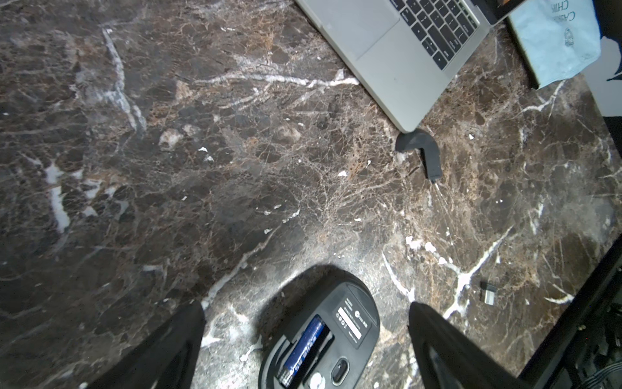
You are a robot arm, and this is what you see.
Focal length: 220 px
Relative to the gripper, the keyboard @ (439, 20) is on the right.
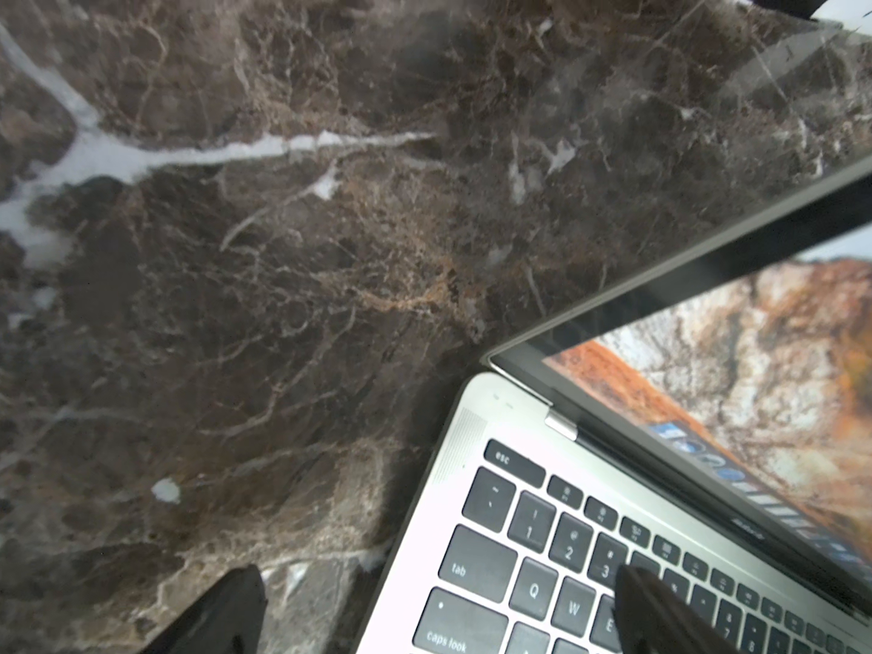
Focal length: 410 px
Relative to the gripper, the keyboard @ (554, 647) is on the right.
